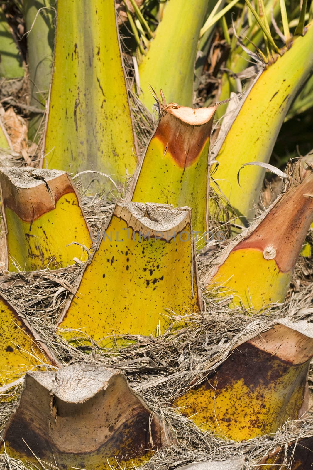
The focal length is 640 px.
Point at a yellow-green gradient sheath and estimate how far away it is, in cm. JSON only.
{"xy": [136, 276], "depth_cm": 43.1}
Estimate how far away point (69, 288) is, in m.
0.450
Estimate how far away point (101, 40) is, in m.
0.506
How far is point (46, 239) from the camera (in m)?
0.470
